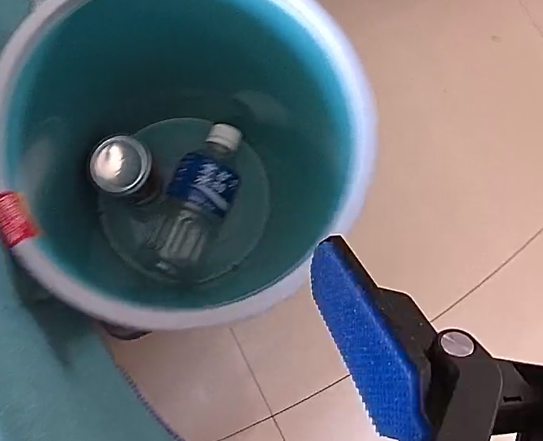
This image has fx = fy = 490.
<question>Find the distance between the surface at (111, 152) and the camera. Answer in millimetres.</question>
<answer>Roughly 394 mm.</answer>
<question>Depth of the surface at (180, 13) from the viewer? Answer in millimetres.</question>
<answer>Roughly 322 mm.</answer>
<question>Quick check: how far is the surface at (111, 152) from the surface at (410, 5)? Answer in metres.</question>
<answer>Roughly 0.648 m.</answer>
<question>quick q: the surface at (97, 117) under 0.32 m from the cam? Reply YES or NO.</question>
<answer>NO.</answer>
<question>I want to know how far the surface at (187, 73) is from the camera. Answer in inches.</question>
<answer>Roughly 16.1 in.</answer>
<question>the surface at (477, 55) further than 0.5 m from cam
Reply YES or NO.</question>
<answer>YES.</answer>
